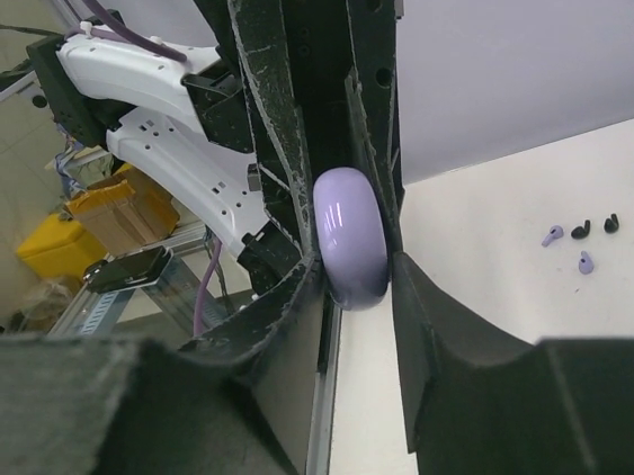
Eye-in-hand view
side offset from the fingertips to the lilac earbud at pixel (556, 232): right by 234 mm
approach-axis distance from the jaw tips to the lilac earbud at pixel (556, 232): 228 mm
